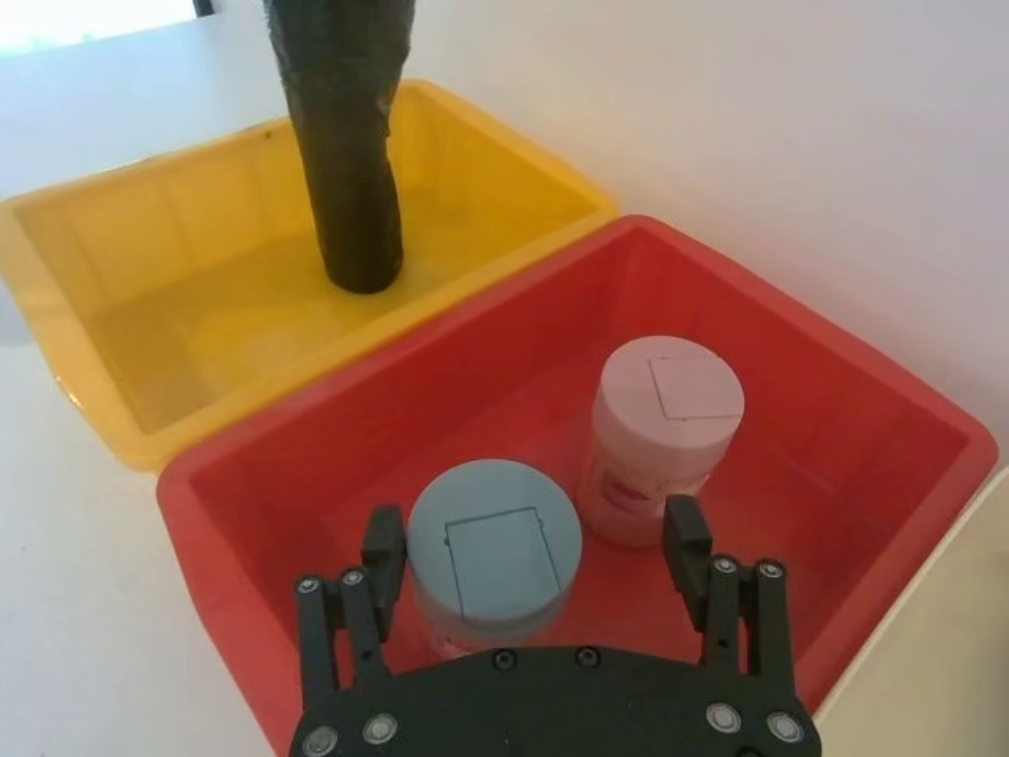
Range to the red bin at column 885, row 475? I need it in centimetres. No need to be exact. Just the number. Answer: 25
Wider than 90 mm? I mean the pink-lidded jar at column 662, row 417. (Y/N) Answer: N
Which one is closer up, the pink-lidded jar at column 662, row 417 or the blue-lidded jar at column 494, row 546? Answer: blue-lidded jar
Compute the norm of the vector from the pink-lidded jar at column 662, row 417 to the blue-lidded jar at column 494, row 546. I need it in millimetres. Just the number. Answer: 71
